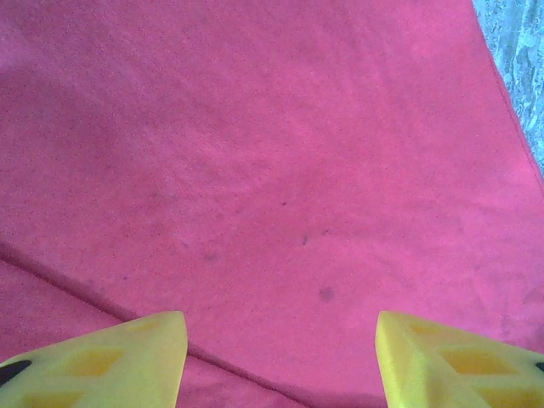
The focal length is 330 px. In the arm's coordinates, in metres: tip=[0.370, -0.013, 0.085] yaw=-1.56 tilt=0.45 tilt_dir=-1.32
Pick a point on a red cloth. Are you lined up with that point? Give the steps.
Red cloth: pixel (286, 170)
Spot straight below the gripper: (215, 234)
Gap right in the image ≈ 0.035 m
Gap up in the image ≈ 0.027 m
Image right, in the arm's axes = (cos(yaw), sin(yaw)) = (cos(-1.56), sin(-1.56)) = (0.011, -1.000)
Image up, in the arm's axes = (-sin(yaw), cos(yaw)) = (1.000, 0.011)
Move = gap right × image right + gap up × image up = 0.035 × (0.011, -1.000) + 0.027 × (1.000, 0.011) = (0.027, -0.035) m
Target = tip + move = (0.370, -0.013) + (0.027, -0.035) = (0.397, -0.048) m
Distance to move = √(0.027² + (-0.035)²) = 0.044 m
Lined up (within 0.02 m)? 0.044 ≥ 0.02, so no
